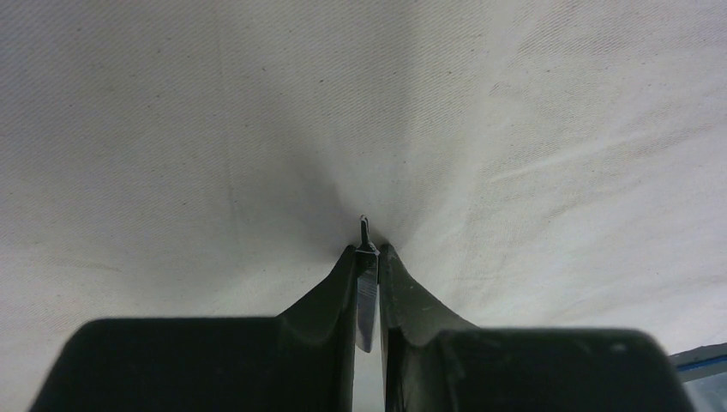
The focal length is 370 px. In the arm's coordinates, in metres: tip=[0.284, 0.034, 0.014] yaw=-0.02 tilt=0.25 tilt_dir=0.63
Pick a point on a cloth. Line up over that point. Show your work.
Cloth: at (220, 124)
Going straight down, the gripper lands at: (369, 254)
Offset right in the image ≈ -0.041 m
Offset up in the image ≈ 0.065 m
Image right, in the arm's axes = (cos(yaw), sin(yaw)) = (cos(-0.02), sin(-0.02)) = (1.000, -0.020)
Image up, in the arm's axes = (-sin(yaw), cos(yaw)) = (0.020, 1.000)
Move = offset right * image right + offset up * image up = -0.041 * (1.000, -0.020) + 0.065 * (0.020, 1.000) = (-0.040, 0.066) m
New position = tip + move = (0.284, 0.034) + (-0.040, 0.066) = (0.244, 0.100) m
Length of the move = sqrt((-0.040)^2 + 0.066^2) = 0.077 m
Lined up already (within 0.02 m)? 0.077 >= 0.02, so no
